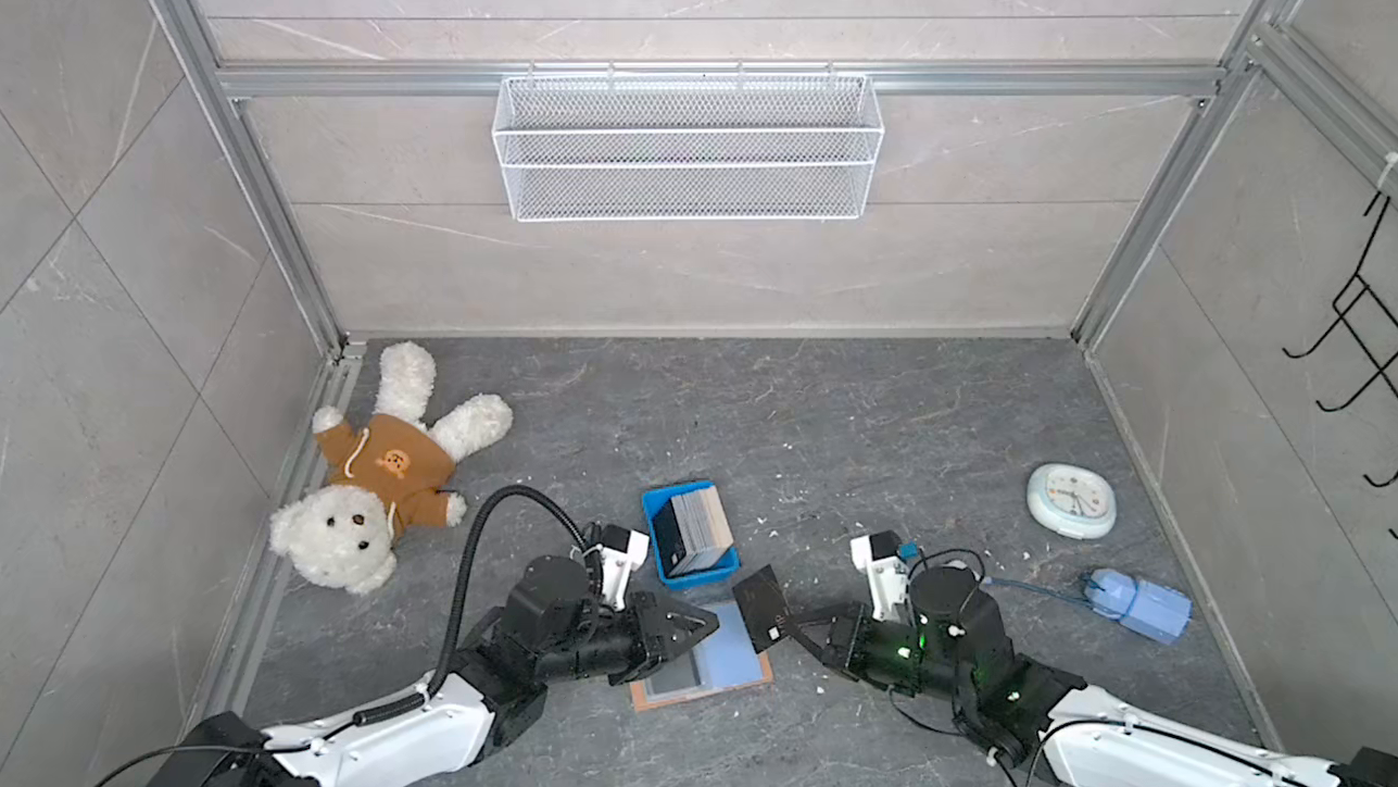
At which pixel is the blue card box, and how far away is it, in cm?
(689, 522), 96.4 cm
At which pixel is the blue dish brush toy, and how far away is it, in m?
(1130, 601), 0.902 m
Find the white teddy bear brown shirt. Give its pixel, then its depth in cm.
(392, 470), 97.8 cm
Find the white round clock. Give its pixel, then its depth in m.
(1069, 501), 1.011 m
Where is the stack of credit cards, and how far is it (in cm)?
(693, 529), 95.4 cm
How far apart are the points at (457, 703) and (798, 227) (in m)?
0.79
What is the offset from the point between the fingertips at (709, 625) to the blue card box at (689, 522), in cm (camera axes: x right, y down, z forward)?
-1.8, -8.1, 16.1
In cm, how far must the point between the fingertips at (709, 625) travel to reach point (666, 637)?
7.4
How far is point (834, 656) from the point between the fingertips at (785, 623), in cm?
10.1
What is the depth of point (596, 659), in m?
0.71
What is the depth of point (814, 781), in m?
0.82
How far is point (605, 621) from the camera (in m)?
0.73
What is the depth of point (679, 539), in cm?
94.6
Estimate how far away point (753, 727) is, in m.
0.86
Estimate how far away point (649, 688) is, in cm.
87.2
